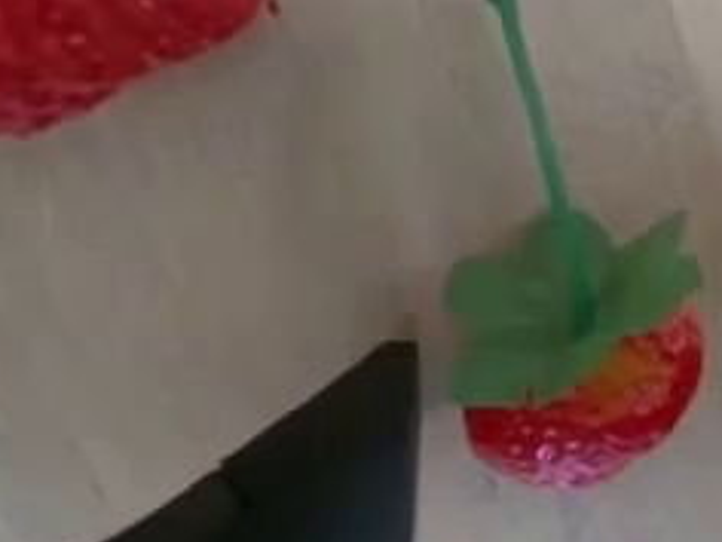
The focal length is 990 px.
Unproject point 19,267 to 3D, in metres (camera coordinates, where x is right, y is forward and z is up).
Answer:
(-0.035, 0.108, 0.000)

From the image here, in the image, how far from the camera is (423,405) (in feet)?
0.368

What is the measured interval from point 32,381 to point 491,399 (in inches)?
1.99

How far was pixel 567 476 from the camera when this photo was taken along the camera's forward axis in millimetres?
99

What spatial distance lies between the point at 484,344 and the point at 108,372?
4.2 centimetres

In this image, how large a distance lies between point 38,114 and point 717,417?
0.079 m

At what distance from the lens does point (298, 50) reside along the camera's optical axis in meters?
0.101

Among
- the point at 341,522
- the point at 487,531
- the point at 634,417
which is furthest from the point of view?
the point at 487,531

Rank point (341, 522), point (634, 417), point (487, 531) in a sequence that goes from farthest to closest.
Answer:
point (487, 531)
point (634, 417)
point (341, 522)

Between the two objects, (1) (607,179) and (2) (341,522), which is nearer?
(2) (341,522)

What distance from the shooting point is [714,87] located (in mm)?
102

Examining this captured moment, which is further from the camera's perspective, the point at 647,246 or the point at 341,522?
the point at 647,246

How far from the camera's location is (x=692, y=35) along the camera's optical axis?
0.329 feet

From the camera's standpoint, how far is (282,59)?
102mm

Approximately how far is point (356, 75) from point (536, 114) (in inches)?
0.76

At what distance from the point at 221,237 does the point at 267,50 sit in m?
0.020

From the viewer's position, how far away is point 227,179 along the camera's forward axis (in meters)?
0.105

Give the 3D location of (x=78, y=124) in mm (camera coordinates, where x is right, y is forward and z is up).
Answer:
(-28, 104, 15)

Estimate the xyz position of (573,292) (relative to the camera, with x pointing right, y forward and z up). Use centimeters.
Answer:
(2.1, 9.8, -0.2)

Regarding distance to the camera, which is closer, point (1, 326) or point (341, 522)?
point (341, 522)

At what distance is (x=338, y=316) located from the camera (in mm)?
109

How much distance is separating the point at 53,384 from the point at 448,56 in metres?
0.055

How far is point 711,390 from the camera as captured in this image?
111 millimetres
